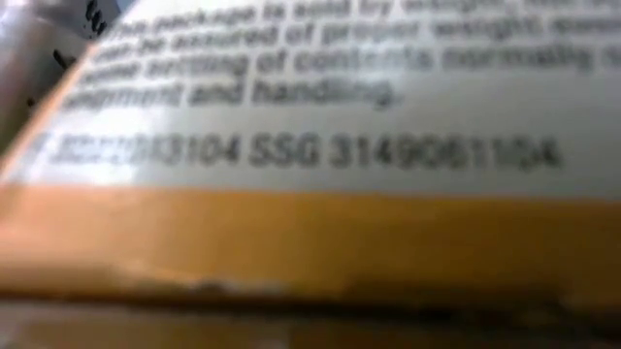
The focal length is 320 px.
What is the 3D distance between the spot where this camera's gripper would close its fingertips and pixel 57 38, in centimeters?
23.5

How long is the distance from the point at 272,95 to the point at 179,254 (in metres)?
0.015

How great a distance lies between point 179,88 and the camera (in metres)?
0.029

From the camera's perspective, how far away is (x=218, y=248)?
0.024 meters

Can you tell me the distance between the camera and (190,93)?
29 millimetres

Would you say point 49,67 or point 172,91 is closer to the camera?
point 172,91

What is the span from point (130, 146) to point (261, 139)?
0.013 metres

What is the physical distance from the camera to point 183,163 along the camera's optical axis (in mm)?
27

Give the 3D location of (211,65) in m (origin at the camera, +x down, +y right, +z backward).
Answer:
(-0.011, -0.010, -0.029)

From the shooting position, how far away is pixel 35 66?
0.193m

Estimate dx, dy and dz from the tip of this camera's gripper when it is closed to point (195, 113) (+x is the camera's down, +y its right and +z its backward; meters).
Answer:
(-0.025, -0.021, 0.082)

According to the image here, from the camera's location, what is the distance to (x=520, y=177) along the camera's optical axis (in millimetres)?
23

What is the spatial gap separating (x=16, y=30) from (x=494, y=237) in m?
0.273

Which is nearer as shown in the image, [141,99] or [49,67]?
[141,99]

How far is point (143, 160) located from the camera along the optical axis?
0.028 meters

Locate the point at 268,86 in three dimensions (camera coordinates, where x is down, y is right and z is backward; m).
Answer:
(-0.008, -0.004, -0.027)

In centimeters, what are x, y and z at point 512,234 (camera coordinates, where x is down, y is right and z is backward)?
(0.4, 1.4, -2.2)

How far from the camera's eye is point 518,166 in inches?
0.89

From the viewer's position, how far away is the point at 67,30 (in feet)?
0.708

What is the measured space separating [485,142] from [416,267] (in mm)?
11

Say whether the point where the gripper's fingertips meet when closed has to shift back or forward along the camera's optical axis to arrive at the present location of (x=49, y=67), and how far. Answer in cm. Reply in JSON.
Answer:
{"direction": "forward", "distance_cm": 9.1}
